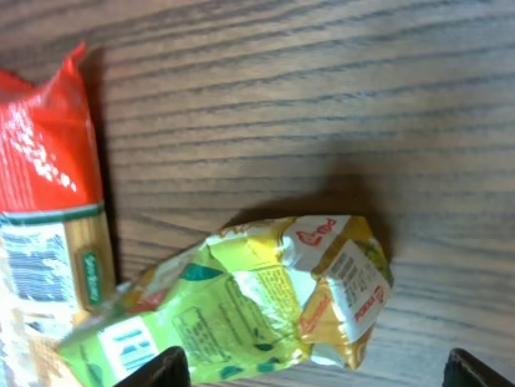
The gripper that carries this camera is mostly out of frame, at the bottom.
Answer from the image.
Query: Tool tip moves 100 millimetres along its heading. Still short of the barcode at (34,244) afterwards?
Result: nope
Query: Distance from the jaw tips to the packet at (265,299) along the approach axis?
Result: For the fingertips to be even with the packet at (265,299), the arm must advance 35 millimetres.
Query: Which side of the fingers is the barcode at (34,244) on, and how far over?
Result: The lateral offset of the barcode at (34,244) from the gripper fingertips is 121 millimetres to the left.
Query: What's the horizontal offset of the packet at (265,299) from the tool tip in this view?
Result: Relative to the jaws, the side-to-side position of the packet at (265,299) is 15 millimetres to the left.
